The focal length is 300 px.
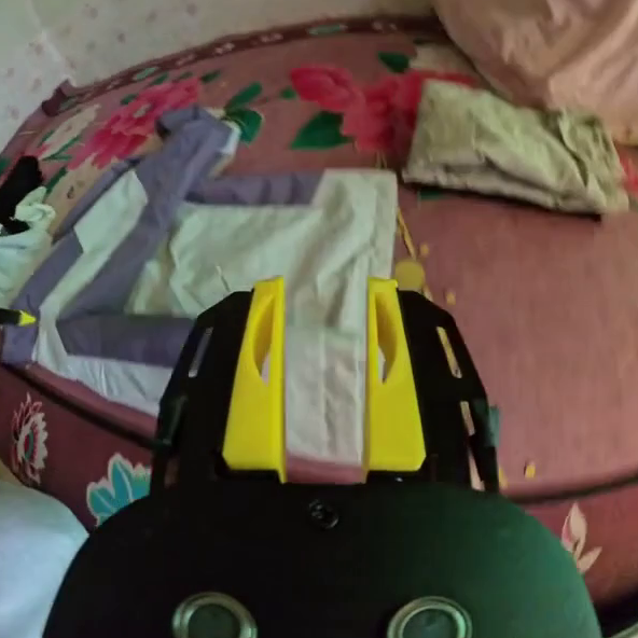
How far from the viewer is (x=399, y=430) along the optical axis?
68mm

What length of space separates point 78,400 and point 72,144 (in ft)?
3.690

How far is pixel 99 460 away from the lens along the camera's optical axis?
353mm

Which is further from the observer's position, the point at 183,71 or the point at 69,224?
the point at 183,71

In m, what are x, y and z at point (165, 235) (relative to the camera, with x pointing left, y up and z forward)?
(0.268, 0.139, 0.471)

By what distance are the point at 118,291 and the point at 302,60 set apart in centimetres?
91.0

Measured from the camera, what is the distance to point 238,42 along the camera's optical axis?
3.210ft

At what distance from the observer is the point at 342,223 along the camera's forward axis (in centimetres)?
41.6

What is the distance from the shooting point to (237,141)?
594 mm

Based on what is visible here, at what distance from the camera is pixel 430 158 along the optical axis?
386 millimetres

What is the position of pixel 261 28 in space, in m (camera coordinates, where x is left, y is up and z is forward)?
(0.290, 1.390, 1.018)

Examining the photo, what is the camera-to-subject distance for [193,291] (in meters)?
0.405

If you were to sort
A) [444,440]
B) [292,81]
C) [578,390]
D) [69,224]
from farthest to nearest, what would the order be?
1. [292,81]
2. [69,224]
3. [578,390]
4. [444,440]

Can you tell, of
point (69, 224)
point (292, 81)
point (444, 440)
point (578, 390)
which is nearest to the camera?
point (444, 440)

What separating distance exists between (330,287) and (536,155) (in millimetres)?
364

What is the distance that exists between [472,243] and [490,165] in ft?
0.396

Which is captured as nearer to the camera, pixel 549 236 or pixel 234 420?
pixel 234 420

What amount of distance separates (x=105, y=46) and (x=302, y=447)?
2.241 metres

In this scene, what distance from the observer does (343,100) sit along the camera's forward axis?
0.610m

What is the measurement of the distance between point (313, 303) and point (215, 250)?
0.184 meters

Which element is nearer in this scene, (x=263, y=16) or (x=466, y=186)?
(x=466, y=186)

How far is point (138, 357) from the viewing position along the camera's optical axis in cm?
35.5

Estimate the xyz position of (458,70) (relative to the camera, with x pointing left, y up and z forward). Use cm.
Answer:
(-40.6, 69.8, 62.1)
